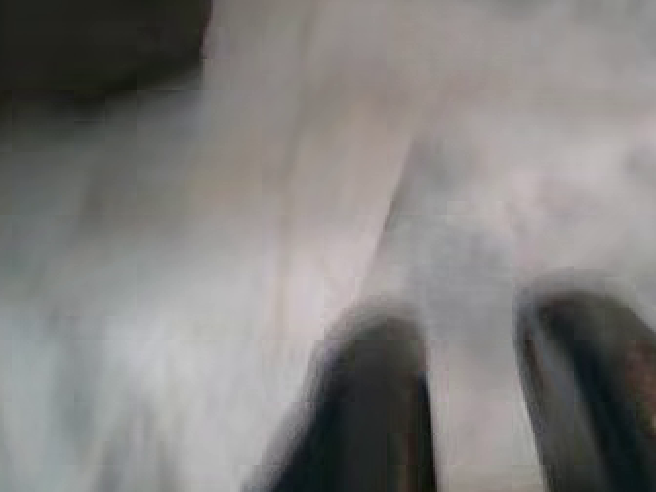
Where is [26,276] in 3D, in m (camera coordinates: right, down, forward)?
(-0.255, 0.027, 0.690)

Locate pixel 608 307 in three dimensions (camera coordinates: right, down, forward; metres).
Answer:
(0.029, 0.006, 0.080)

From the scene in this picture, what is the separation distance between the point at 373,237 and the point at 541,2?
0.25 m

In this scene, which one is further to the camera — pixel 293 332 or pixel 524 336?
pixel 293 332

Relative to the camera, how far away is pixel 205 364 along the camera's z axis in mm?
653

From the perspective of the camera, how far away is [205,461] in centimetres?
63.8

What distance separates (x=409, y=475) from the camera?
6.4 centimetres

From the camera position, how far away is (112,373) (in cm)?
65.7

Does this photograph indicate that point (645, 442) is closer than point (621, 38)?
Yes

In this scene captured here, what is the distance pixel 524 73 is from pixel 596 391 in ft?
2.11

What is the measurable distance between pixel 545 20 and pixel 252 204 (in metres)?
0.30

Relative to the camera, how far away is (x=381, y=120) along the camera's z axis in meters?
0.68

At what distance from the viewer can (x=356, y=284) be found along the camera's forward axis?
65.6cm

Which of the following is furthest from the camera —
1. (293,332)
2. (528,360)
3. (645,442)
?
(293,332)

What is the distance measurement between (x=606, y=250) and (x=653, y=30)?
19.7 centimetres

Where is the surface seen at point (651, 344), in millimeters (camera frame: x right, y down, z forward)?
(30, 9, 72)

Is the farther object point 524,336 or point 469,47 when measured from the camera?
point 469,47

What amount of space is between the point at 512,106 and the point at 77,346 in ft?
1.36

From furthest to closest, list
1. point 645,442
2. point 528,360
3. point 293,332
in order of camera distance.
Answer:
point 293,332 > point 528,360 > point 645,442

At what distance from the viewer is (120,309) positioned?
26.35 inches

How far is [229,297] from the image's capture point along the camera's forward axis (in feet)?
2.17

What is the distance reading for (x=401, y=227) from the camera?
66.1 cm
